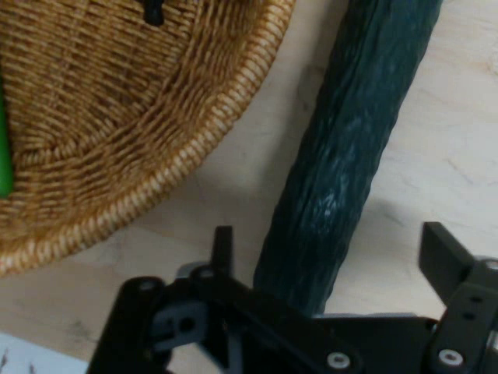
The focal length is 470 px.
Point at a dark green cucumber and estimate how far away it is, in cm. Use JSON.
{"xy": [384, 34], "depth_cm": 18.7}
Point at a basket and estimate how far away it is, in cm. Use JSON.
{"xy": [120, 103], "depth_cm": 21.7}
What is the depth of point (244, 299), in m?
0.12
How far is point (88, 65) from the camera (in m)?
0.22
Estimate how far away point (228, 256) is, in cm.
15.2
